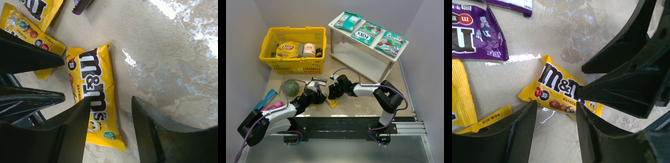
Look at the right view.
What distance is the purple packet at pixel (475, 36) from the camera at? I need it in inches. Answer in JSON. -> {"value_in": 4.9}
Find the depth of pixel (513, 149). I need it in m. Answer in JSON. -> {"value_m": 0.076}
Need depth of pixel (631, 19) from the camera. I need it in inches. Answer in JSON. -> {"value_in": 6.0}
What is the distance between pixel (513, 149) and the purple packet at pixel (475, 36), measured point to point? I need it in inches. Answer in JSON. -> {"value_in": 4.3}
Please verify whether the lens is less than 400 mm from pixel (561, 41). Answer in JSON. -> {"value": true}
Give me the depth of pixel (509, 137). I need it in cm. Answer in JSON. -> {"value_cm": 7.0}
